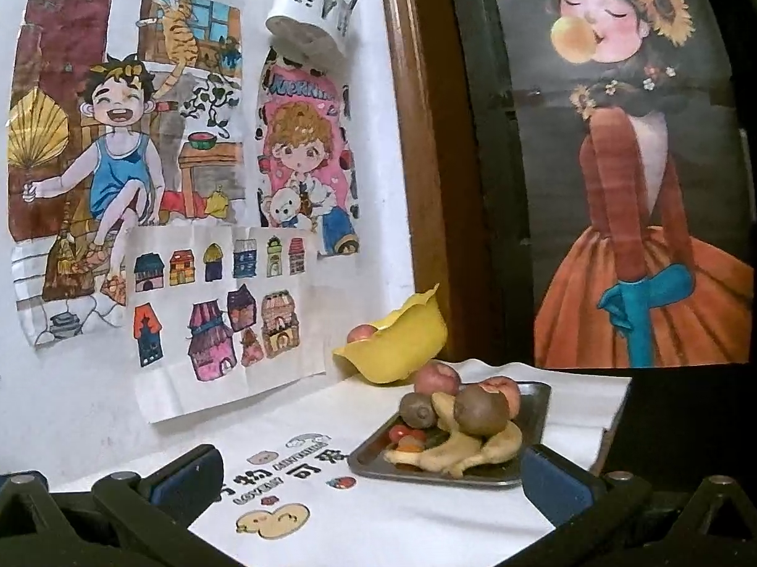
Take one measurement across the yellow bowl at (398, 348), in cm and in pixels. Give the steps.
Real size ≈ 17.2 cm
Edges: (359, 373), (441, 313)
Apparent size = sqrt((441 - 359)^2 + (373 - 313)^2) = 102 px
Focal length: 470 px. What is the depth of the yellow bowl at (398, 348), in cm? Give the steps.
Distance = focal length * real size / apparent size = 470 * 17.2 / 102 = 79.3 cm
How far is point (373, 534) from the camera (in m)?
0.369
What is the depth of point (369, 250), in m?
0.942
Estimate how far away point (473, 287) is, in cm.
101.4
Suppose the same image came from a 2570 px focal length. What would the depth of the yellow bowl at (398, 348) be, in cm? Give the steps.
Distance = focal length * real size / apparent size = 2570 * 17.2 / 102 = 433.4 cm
